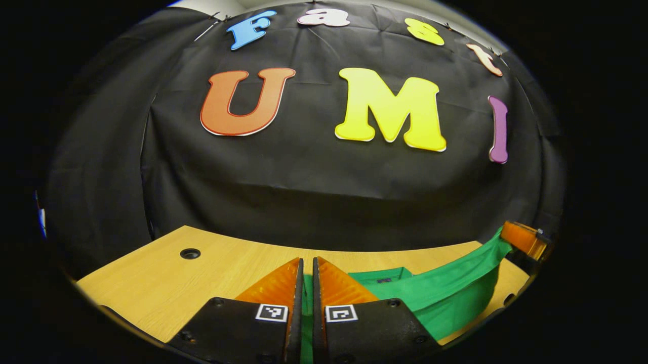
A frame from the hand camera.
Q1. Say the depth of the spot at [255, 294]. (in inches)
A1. about 2.8 inches

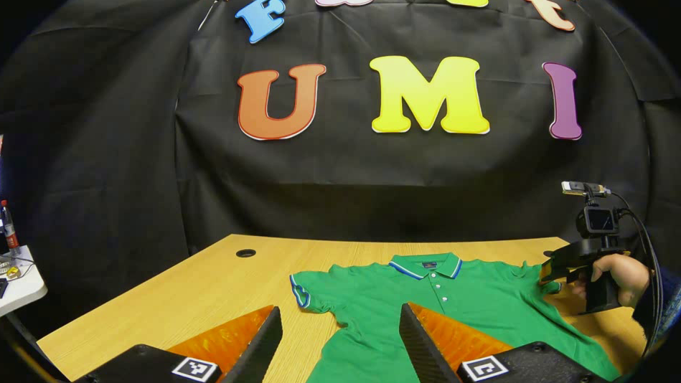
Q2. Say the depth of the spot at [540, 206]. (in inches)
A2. about 21.5 inches

